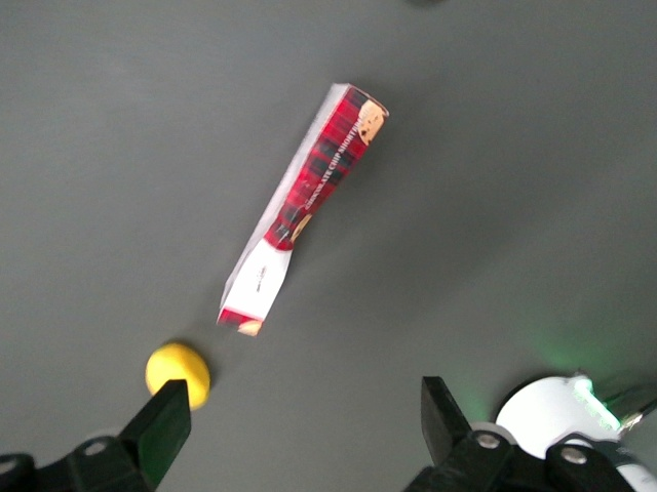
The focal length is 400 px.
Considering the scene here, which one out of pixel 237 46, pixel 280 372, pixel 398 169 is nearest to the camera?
pixel 237 46

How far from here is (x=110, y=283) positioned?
45.2 centimetres

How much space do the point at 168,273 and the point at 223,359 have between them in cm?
13.5

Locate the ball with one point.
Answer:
(177, 372)

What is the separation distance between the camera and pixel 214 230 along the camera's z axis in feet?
1.442

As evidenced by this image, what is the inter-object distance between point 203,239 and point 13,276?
21.2 cm

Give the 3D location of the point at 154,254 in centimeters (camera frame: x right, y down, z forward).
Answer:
(-19.8, 0.4, 44.4)

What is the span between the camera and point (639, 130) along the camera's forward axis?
1.558 ft

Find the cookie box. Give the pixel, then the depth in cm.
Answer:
(309,200), 37.2 cm

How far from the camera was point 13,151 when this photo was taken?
388mm

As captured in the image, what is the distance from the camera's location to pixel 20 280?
1.436ft

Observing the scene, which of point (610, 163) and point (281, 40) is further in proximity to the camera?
point (610, 163)

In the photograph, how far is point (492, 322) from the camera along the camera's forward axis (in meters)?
0.553

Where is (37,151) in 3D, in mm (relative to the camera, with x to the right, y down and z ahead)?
(-290, -99, 390)

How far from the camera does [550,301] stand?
55.2cm

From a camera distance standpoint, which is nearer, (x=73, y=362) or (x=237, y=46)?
(x=237, y=46)

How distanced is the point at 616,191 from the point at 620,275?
0.126m

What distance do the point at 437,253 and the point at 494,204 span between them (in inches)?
3.53

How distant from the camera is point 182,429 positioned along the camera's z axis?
0.459 feet
